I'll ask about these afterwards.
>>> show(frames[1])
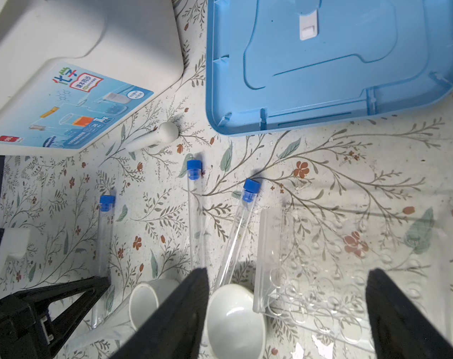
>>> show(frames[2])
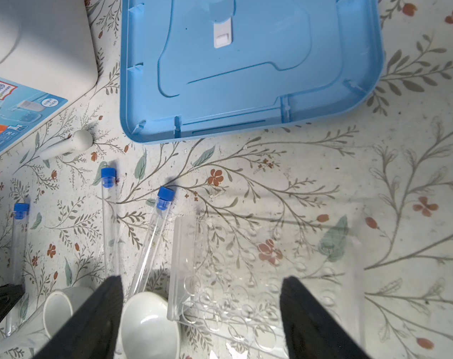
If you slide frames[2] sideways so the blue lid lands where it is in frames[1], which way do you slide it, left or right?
Right
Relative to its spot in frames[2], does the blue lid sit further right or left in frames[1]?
Right
